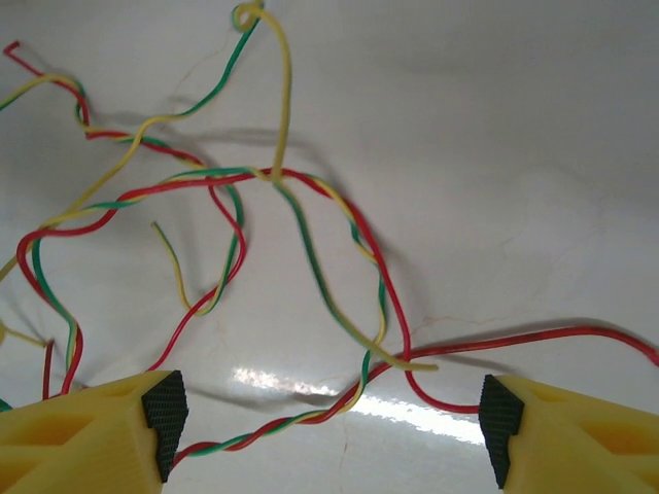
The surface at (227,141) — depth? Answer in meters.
Approximately 0.198 m.
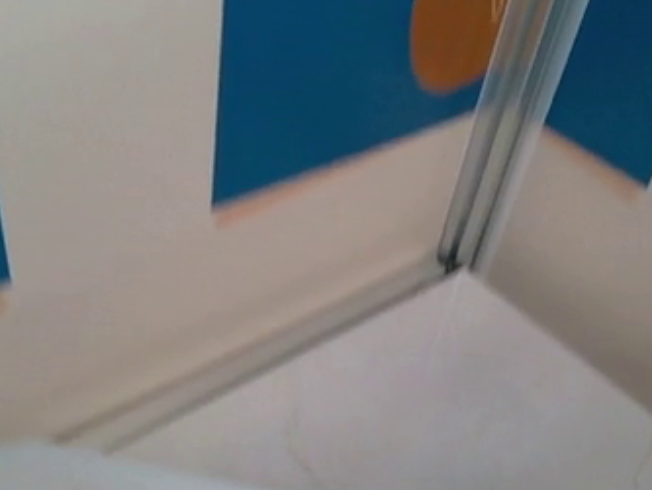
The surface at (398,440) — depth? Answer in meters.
Approximately 0.510 m.
